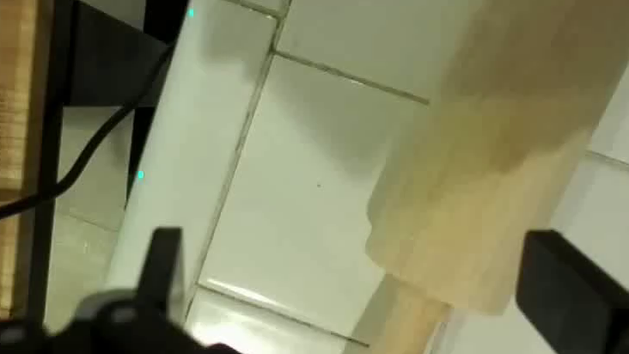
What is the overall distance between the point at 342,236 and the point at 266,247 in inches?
1.33

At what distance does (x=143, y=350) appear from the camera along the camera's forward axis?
0.101 m

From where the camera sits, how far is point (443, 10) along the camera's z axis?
0.272 m

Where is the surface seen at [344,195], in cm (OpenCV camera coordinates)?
(1.2, 0.8, 27.9)

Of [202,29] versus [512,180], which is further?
[202,29]

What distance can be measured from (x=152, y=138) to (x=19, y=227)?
22.5 centimetres

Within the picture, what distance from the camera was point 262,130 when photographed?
10.78 inches

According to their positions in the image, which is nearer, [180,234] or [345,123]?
[180,234]

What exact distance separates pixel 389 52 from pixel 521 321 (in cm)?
13.2

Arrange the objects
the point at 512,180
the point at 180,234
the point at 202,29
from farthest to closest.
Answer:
the point at 202,29, the point at 512,180, the point at 180,234

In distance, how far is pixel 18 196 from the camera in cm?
41.7

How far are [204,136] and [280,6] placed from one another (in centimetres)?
6.4

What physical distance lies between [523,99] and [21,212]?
14.05 inches

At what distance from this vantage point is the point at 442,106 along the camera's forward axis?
9.18 inches

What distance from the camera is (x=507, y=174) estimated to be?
22.0 centimetres

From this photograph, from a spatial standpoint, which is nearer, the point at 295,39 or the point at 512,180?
the point at 512,180

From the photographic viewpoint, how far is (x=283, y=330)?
28.5 cm

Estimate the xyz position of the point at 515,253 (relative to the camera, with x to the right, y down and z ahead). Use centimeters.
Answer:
(6.8, 2.6, 22.8)

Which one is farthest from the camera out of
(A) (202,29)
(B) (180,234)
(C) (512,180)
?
(A) (202,29)

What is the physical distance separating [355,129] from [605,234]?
0.117 meters

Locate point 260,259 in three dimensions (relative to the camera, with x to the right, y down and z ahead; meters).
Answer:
(-0.024, 0.037, 0.281)

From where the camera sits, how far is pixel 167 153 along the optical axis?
0.272 metres

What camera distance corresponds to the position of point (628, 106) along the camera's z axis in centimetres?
28.3
